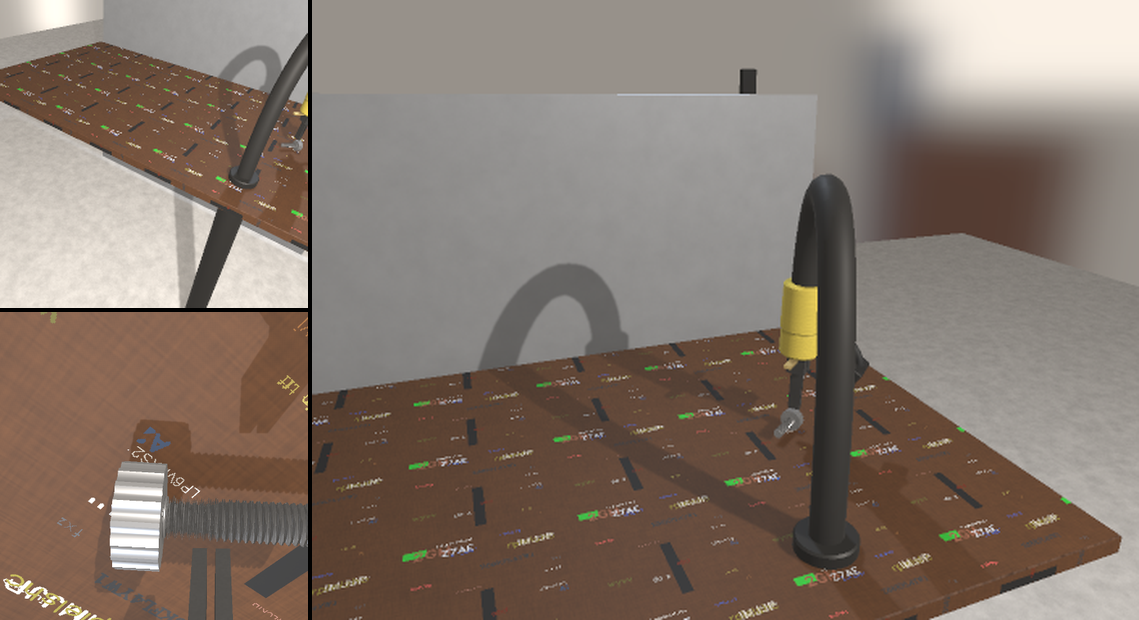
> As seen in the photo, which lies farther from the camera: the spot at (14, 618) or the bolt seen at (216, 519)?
spot at (14, 618)
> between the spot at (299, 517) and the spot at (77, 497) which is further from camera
spot at (77, 497)
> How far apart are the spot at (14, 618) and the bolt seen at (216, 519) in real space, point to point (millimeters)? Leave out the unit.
136
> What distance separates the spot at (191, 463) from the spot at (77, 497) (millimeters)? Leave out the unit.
50
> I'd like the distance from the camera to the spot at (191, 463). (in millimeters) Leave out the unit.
166
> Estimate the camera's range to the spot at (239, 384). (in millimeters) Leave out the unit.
145
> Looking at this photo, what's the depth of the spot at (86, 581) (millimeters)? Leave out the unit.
211
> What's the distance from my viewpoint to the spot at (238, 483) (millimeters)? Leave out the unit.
169
